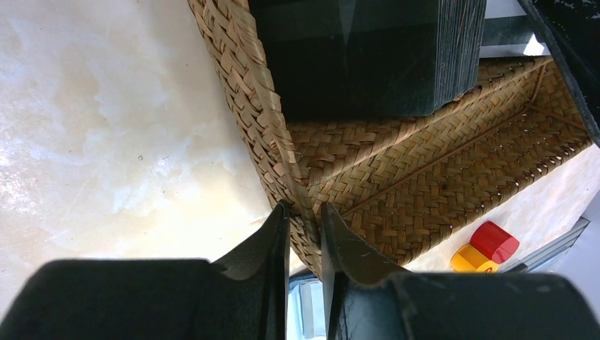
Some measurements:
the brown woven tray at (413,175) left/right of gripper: Right.
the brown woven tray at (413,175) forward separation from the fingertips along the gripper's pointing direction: 7 centimeters.
